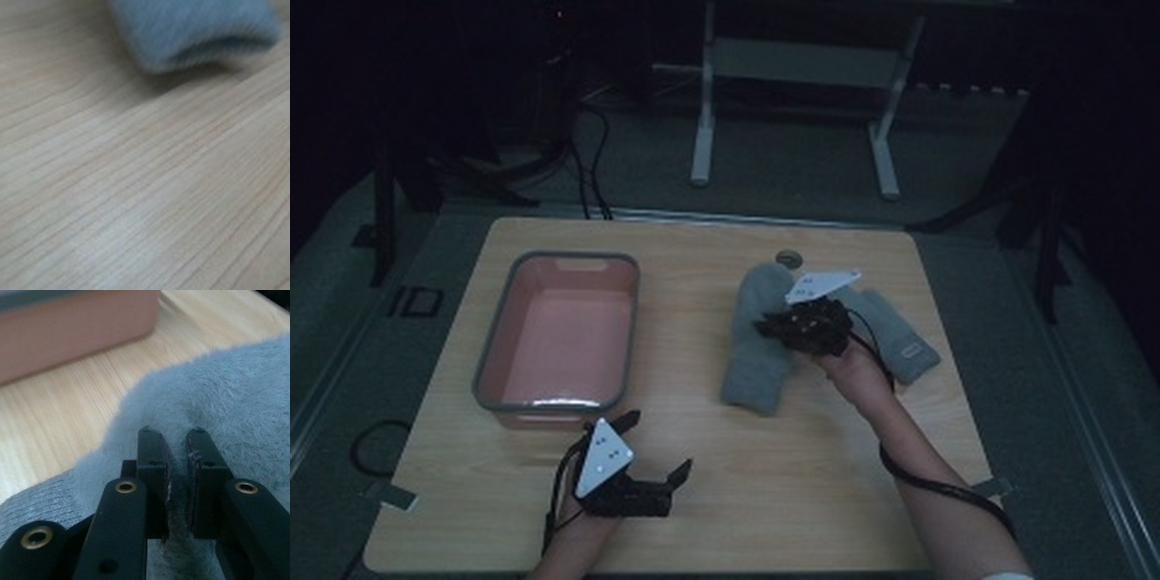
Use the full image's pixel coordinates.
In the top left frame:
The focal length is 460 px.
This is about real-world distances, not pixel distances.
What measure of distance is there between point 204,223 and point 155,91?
0.085 metres

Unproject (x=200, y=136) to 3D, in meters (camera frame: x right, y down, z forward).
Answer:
(0.025, -0.004, 0.209)

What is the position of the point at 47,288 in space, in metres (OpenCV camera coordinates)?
(-0.031, 0.045, 0.147)

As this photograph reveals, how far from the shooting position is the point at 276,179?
0.192 m

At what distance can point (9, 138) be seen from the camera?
199 millimetres

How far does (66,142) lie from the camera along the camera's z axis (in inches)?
7.89

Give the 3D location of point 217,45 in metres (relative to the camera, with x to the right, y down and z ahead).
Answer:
(0.037, -0.052, 0.235)

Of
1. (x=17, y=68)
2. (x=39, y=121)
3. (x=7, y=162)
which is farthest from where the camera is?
(x=17, y=68)

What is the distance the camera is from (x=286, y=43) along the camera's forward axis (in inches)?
11.16

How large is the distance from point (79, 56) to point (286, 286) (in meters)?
0.162

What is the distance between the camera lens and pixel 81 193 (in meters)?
0.178

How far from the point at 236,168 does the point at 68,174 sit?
6.9 cm

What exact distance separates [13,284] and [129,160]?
0.230ft

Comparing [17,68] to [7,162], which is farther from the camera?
[17,68]

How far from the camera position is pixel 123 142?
0.666ft

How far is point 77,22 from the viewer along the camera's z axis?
0.287 m

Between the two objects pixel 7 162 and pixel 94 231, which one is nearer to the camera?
pixel 94 231

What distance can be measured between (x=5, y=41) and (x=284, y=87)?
0.528ft

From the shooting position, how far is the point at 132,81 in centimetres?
24.1

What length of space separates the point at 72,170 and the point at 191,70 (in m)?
0.099

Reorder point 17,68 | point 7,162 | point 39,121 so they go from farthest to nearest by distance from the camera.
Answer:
1. point 17,68
2. point 39,121
3. point 7,162

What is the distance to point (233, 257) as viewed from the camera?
0.529ft
